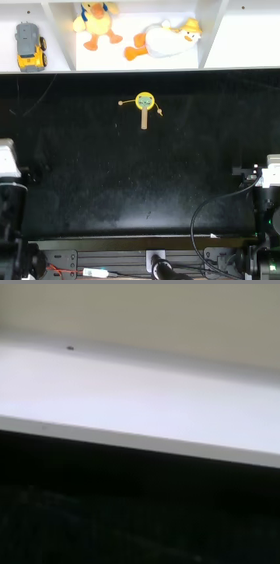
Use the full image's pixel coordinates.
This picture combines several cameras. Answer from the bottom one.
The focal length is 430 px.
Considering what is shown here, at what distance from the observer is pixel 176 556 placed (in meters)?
0.349

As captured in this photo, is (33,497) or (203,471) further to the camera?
(203,471)

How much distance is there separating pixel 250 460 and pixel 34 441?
0.213 meters

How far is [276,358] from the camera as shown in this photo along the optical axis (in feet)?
1.775

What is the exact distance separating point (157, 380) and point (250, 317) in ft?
0.507

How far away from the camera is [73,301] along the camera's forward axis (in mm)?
469

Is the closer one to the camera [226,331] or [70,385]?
[70,385]

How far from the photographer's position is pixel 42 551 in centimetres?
31.6

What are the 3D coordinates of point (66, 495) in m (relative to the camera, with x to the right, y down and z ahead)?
(-0.066, 0.063, 0.378)

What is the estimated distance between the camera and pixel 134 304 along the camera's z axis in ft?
1.581

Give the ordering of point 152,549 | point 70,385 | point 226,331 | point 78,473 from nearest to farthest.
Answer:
point 152,549 → point 70,385 → point 78,473 → point 226,331

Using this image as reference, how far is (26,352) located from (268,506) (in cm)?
28.1

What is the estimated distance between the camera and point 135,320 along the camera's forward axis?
0.491 m

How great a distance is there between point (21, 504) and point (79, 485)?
60 millimetres

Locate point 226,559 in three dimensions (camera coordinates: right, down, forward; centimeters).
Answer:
(6.8, 10.8, 36.1)

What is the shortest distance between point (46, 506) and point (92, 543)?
5.2 centimetres

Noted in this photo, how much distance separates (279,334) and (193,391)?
16.2cm

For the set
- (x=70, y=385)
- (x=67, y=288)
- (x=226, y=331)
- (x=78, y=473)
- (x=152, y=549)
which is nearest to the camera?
(x=152, y=549)

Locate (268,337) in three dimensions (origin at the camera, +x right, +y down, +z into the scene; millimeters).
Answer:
(149, -102, 525)

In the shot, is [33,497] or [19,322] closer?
[33,497]

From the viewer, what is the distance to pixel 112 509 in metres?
0.377

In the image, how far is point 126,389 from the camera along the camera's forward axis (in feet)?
1.304

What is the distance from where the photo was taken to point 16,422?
1.016 feet
